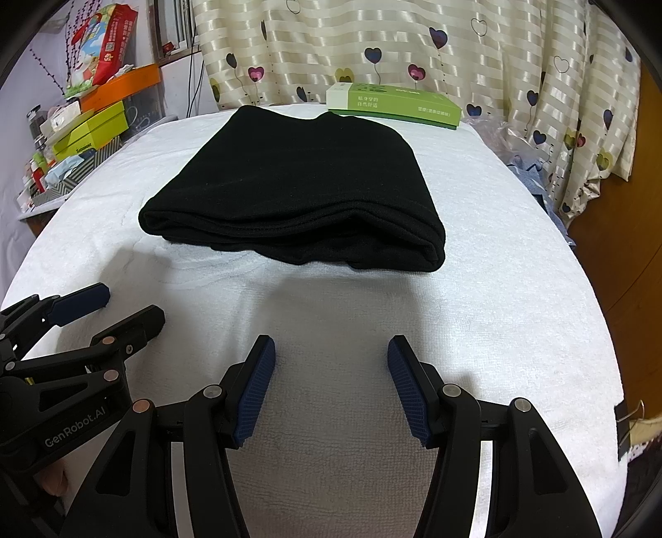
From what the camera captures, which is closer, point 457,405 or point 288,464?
point 457,405

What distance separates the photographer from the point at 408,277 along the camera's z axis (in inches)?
5.83

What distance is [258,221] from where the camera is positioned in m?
0.130

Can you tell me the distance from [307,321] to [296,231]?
0.152 feet

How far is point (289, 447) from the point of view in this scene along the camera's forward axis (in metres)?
0.091

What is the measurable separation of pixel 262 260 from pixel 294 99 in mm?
551

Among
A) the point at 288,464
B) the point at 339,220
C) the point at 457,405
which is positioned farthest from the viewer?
the point at 339,220

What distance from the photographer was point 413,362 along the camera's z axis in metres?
0.091

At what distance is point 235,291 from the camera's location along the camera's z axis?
143 millimetres

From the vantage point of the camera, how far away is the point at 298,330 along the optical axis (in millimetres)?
127

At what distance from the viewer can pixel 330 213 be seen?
0.118 m

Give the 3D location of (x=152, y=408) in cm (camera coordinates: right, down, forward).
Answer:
(-5.8, 4.3, 6.1)

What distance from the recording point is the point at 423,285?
0.144m

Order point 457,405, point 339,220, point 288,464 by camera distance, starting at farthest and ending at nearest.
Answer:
1. point 339,220
2. point 288,464
3. point 457,405

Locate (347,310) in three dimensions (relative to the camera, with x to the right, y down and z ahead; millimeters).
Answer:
(10, 17, 135)

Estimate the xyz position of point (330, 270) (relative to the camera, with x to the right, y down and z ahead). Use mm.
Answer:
(1, -4, 151)

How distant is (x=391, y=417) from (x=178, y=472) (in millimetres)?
104

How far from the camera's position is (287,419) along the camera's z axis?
0.099 m

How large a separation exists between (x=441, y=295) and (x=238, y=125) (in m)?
0.245

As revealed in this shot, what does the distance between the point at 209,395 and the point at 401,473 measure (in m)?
0.084

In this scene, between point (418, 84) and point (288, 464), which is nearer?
point (288, 464)

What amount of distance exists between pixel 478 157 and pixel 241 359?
36.6 centimetres

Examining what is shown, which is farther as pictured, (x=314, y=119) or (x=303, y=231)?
(x=314, y=119)
